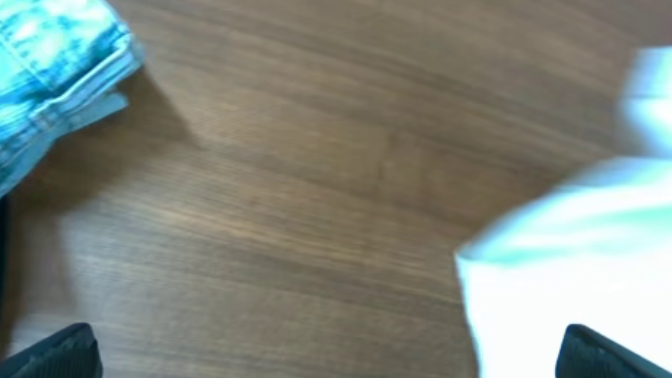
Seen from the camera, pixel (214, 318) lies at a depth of 25.4cm.
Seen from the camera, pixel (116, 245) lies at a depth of 24.9cm.
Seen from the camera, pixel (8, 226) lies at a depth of 23.4cm.
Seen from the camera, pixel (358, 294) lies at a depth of 28.4cm.
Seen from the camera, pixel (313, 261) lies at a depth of 28.1cm.
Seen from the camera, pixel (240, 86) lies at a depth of 29.9cm.
